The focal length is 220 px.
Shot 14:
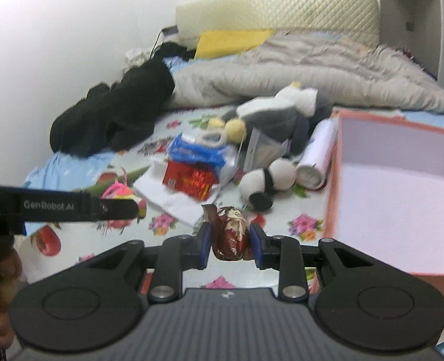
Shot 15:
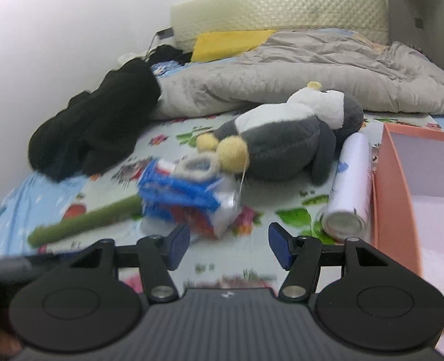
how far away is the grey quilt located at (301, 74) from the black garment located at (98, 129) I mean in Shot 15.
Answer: Taking depth into account, the black garment located at (98, 129) and the grey quilt located at (301, 74) are 21.3 inches apart.
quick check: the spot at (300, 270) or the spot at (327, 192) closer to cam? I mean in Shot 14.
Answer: Out of the spot at (300, 270) and the spot at (327, 192), closest to the camera is the spot at (300, 270).
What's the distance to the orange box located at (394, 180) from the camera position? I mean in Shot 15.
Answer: Seen from the camera, the orange box located at (394, 180) lies at a depth of 7.1 inches.
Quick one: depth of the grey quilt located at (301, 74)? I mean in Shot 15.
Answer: Relative to the camera, the grey quilt located at (301, 74) sits at a depth of 20.2 inches.
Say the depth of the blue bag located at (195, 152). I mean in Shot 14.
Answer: The distance from the camera to the blue bag located at (195, 152) is 16.9 inches.
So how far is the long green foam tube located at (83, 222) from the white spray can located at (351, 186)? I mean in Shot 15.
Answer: The white spray can located at (351, 186) lies at a distance from the long green foam tube located at (83, 222) of about 17.2 inches.
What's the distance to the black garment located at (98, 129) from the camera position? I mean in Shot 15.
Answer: The image puts the black garment located at (98, 129) at a depth of 19.7 inches.
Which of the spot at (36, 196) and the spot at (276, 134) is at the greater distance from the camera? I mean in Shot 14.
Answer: Depth comparison of the spot at (36, 196) and the spot at (276, 134): the farther is the spot at (276, 134).
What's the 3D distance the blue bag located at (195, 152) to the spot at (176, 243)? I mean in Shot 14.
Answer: The actual distance between the blue bag located at (195, 152) and the spot at (176, 243) is close to 13.8 inches.
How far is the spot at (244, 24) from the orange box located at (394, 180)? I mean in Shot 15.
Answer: The 3D distance between the spot at (244, 24) and the orange box located at (394, 180) comes to 69.4 inches.
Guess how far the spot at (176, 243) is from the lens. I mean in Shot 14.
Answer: The camera depth at the spot at (176, 243) is 3.5 inches.
